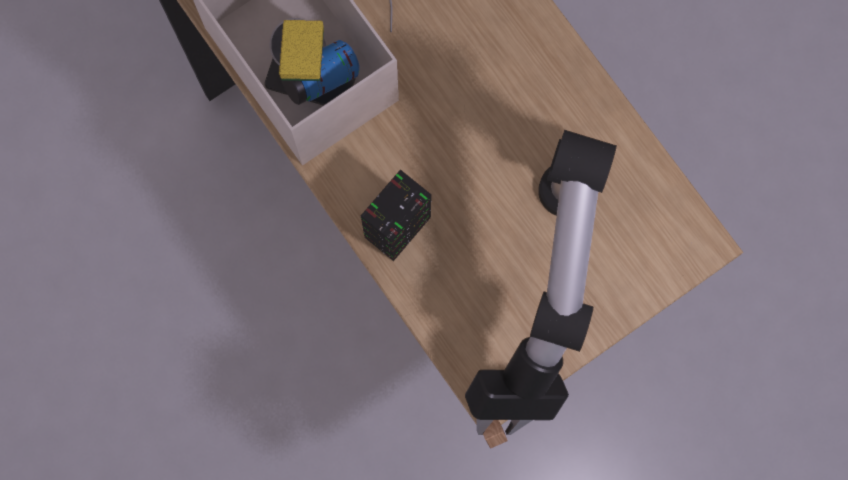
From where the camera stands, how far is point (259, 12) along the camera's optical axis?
2.58m

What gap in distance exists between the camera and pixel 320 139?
8.054 feet

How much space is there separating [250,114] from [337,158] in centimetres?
100.3

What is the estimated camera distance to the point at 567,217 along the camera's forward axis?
6.758 feet

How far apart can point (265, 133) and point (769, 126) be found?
46.54 inches

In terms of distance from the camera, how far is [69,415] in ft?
10.97

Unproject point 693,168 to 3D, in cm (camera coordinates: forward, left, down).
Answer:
(346.1, -62.9, -16.7)

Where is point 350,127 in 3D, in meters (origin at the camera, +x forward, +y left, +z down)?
(2.506, 0.124, -0.190)

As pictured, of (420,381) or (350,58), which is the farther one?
(420,381)

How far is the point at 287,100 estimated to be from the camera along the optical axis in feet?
8.35

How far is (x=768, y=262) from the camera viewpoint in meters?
3.42

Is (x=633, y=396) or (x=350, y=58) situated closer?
(x=350, y=58)

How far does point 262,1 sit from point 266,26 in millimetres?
46

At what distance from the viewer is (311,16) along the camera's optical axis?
2574 mm

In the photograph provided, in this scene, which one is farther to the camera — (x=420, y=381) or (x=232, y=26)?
(x=420, y=381)

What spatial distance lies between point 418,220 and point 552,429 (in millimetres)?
1081

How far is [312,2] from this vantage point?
2.58 metres

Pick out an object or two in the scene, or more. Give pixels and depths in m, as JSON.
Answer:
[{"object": "box", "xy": [396, 215], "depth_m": 2.327}, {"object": "sponge", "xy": [301, 50], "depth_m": 2.374}]
